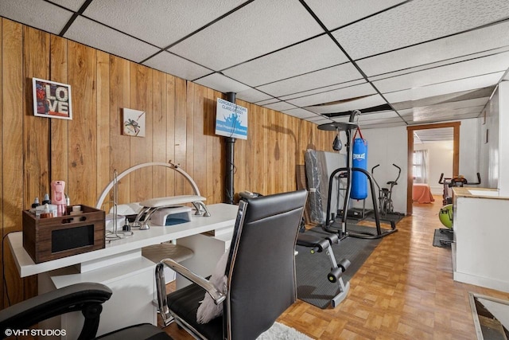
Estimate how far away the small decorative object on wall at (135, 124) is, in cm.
236.1
